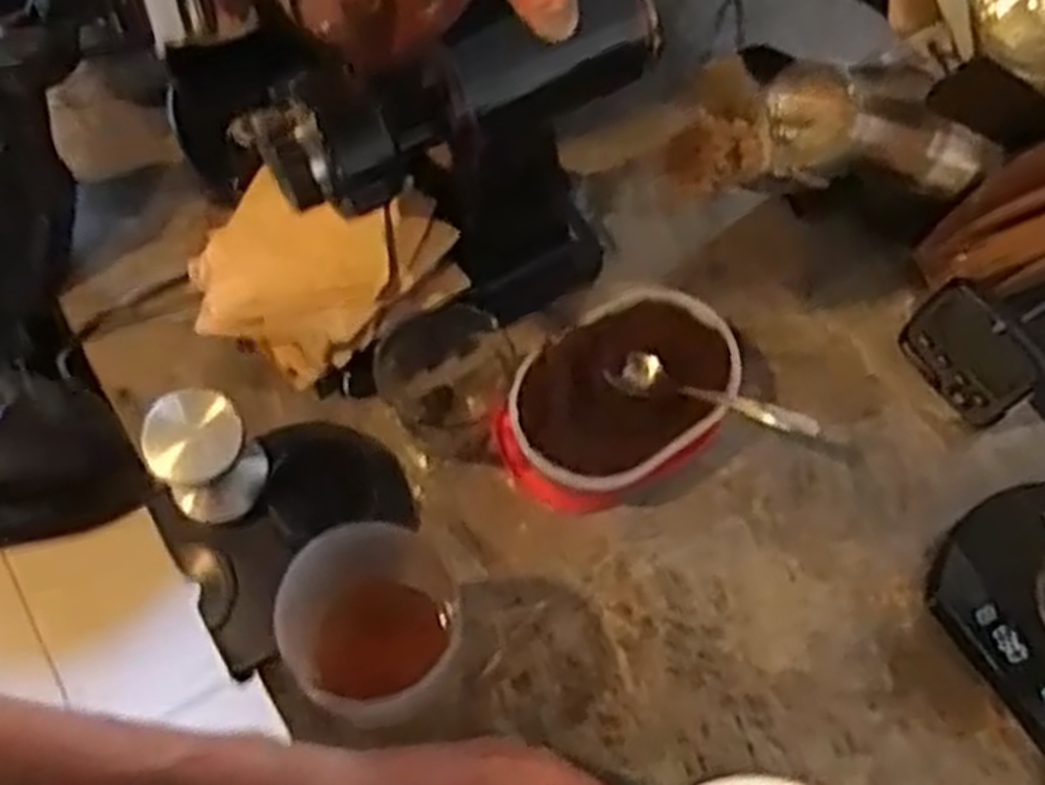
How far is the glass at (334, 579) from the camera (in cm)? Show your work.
Edge pixels: (366, 522), (366, 727)
Actual span ≈ 10.6 cm
Span in pixels = 727 − 522 = 205 px
Focal length ≈ 1050 px
Depth = focal length × actual span ÷ span in pixels = 1050 × 10.6 ÷ 205 = 54.3 cm
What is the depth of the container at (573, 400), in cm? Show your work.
Edge pixels: (709, 305), (529, 491)
Actual span ≈ 16.0 cm
Span in pixels = √((709 − 529)² + (491 − 305)²) = 259 px
Depth = focal length × actual span ÷ span in pixels = 1050 × 16.0 ÷ 259 = 64.9 cm
